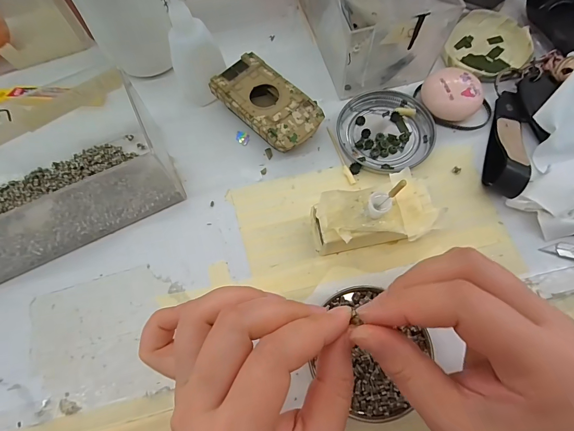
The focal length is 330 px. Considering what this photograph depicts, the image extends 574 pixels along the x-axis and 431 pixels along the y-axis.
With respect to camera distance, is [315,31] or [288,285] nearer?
[288,285]

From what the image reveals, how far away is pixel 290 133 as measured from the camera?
26.1 centimetres

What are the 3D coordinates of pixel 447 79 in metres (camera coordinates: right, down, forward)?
(0.133, -0.113, 0.270)

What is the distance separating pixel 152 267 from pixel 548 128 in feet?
1.067

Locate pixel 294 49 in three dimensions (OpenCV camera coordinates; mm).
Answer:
(8, -164, 323)

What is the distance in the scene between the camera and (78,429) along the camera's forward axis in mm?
209

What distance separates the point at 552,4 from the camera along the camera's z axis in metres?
0.307

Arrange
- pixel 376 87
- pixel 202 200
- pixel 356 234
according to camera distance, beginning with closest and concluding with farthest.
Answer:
pixel 356 234 → pixel 202 200 → pixel 376 87

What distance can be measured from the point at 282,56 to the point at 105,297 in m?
0.266

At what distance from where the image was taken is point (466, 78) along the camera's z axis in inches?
10.62

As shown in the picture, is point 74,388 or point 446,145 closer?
point 74,388

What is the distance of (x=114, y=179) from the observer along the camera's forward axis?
0.265 m

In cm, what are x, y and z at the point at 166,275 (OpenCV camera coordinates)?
(-9.1, 4.5, 24.5)

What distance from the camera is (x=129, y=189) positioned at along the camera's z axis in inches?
10.45

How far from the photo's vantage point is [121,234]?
0.850 ft

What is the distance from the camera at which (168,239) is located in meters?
0.256

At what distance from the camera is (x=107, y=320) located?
0.236 meters

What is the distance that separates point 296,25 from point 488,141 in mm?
215

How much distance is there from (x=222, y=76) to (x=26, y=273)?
220mm

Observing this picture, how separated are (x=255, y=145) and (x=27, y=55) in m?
0.246

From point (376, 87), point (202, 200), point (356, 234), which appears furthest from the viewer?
point (376, 87)

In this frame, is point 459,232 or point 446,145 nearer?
point 459,232

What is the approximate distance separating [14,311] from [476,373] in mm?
301
